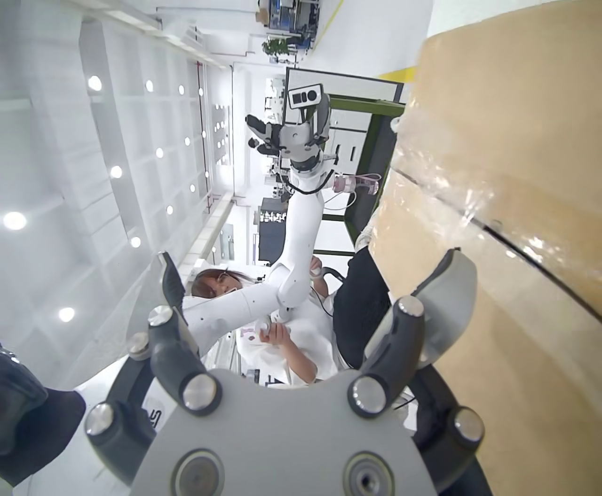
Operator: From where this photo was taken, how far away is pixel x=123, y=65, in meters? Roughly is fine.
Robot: Approx. 3.8 m.
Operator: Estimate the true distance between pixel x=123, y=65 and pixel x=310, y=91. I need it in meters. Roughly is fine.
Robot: Approx. 5.5 m.
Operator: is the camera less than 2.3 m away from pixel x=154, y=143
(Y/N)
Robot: N.
